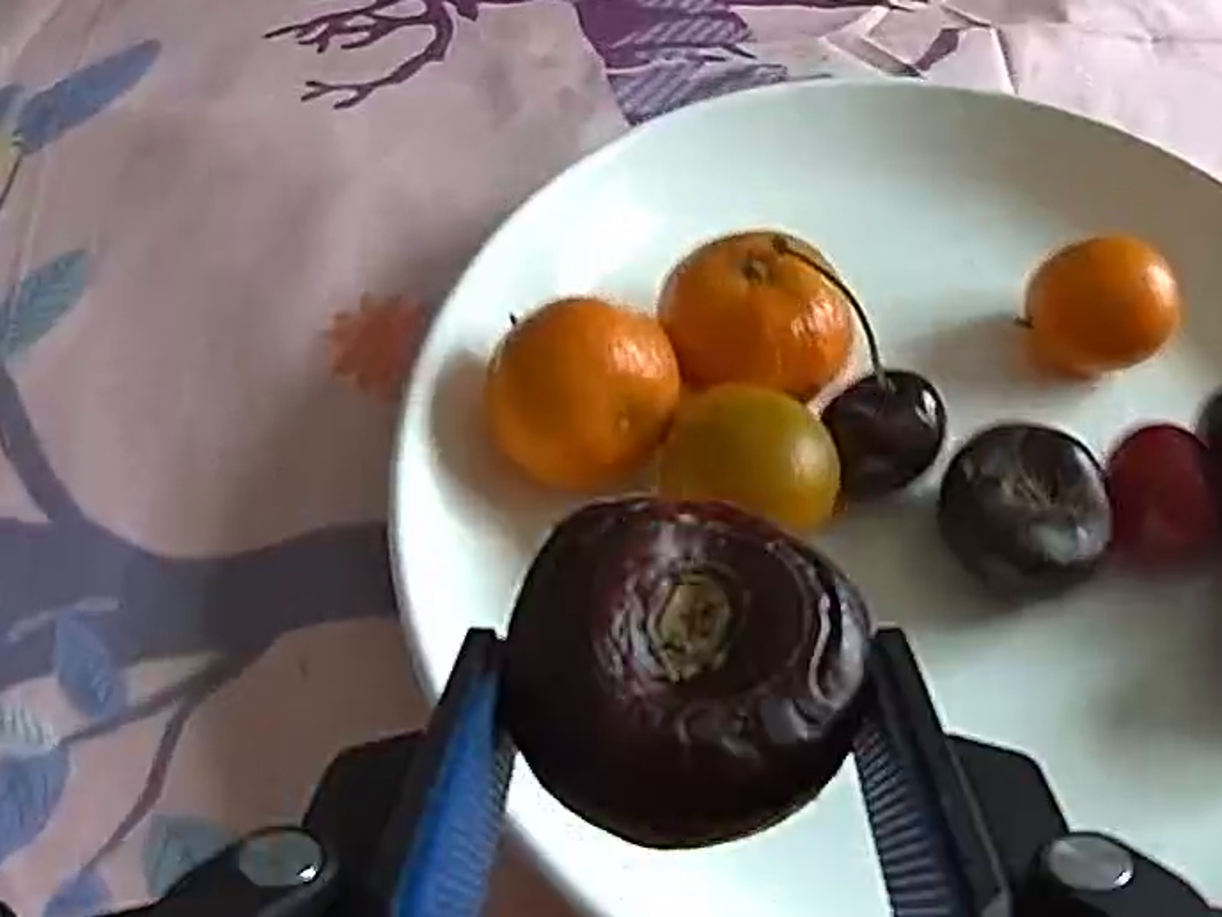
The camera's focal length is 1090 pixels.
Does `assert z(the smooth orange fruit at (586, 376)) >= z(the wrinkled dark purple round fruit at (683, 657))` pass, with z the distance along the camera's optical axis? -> Yes.
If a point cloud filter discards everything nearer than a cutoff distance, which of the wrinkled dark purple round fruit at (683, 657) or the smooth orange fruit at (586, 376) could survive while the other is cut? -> The smooth orange fruit.
